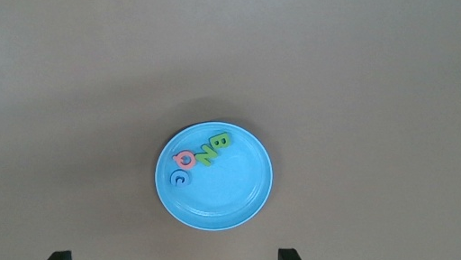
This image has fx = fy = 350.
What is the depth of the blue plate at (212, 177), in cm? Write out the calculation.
True size ≈ 19.8 cm
Edge pixels: (155, 176), (272, 176)
Size in pixels = 272 − 155 = 117 px
Depth = focal length × true size / size in pixels = 350 × 19.8 / 117 = 59.2 cm
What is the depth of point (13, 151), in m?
0.603
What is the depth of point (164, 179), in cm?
59.9
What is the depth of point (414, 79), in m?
0.566
